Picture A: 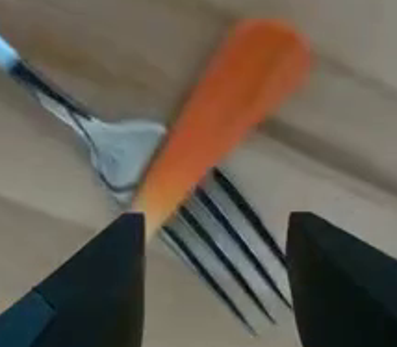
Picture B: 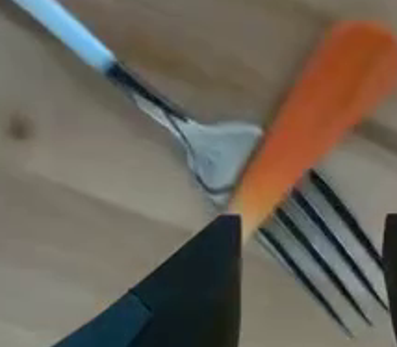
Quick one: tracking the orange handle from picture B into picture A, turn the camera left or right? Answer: left
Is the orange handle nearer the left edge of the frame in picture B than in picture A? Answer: no
